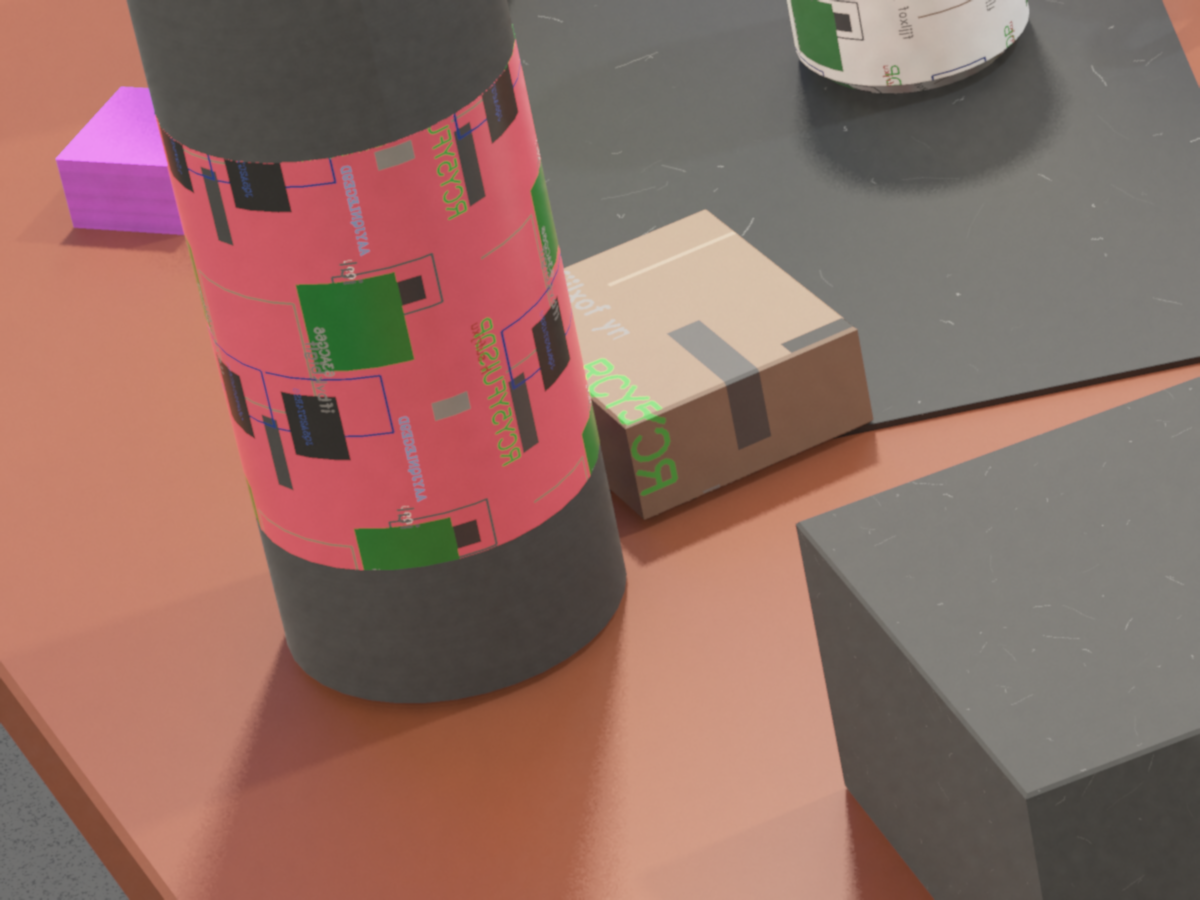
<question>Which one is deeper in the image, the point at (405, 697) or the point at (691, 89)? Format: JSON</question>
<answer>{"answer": "point at (691, 89)"}</answer>
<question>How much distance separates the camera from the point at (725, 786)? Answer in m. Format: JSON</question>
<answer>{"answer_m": 1.3}</answer>
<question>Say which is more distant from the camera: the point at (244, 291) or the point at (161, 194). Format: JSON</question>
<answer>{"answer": "point at (161, 194)"}</answer>
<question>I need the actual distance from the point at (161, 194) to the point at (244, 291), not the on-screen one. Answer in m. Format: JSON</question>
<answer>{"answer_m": 0.3}</answer>
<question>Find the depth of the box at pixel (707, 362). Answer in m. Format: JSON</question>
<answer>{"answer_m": 1.4}</answer>
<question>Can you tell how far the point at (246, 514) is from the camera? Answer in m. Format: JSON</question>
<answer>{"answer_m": 1.5}</answer>
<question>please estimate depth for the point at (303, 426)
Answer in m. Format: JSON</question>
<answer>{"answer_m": 1.3}</answer>
